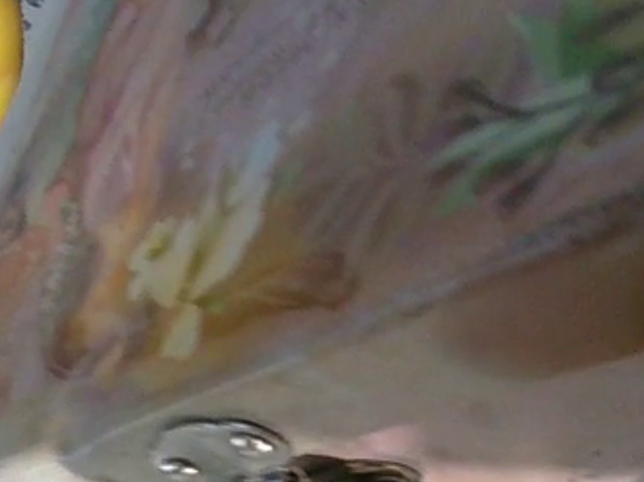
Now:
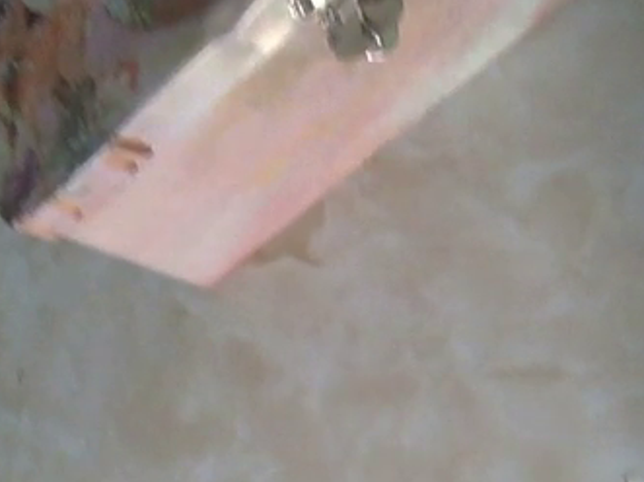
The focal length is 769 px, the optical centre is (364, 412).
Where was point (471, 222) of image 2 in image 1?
out of view
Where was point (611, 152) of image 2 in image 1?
out of view
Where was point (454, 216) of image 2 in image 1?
out of view
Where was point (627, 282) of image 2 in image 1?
out of view
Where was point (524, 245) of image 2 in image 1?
out of view
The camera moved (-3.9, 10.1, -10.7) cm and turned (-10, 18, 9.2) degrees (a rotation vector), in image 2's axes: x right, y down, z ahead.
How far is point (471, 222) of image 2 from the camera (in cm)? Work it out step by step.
In image 1: out of view, so can't triangulate
Depth by eye ≈ 25.0 cm
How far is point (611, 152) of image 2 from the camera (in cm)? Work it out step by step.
In image 1: out of view, so can't triangulate
Depth by eye ≈ 22.9 cm
